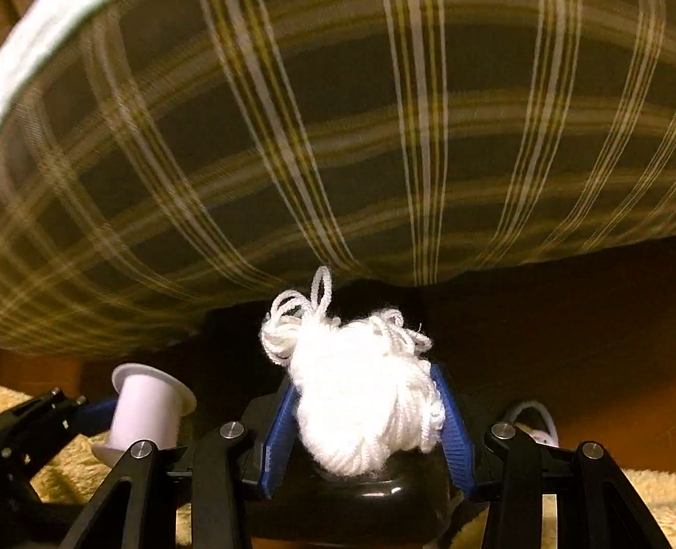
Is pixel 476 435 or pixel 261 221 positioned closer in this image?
pixel 476 435

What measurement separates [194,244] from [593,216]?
18.9 centimetres

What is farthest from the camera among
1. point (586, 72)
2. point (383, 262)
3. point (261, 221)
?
point (383, 262)

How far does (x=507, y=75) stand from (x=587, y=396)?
44.6cm

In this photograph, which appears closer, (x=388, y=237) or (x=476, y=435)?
(x=476, y=435)

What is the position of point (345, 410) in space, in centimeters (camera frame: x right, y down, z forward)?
(0.2, 4.0, 8.6)

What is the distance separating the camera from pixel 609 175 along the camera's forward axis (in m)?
0.096

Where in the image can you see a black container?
[349,506]

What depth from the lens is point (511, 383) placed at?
0.348 meters

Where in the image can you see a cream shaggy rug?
(674,520)

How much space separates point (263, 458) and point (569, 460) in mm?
83

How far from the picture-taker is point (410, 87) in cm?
7.3

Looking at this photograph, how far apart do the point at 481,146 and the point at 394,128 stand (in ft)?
0.102

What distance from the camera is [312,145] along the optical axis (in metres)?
0.088

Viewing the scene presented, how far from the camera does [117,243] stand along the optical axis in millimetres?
108

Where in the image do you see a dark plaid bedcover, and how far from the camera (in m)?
(365,135), 0.086 m

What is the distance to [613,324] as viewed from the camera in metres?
0.344

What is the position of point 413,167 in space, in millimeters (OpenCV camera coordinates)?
(24, -35, 97)

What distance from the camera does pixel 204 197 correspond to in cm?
9.8

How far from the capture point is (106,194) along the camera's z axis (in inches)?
3.50

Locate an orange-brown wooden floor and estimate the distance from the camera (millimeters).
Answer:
(622, 357), 318 millimeters
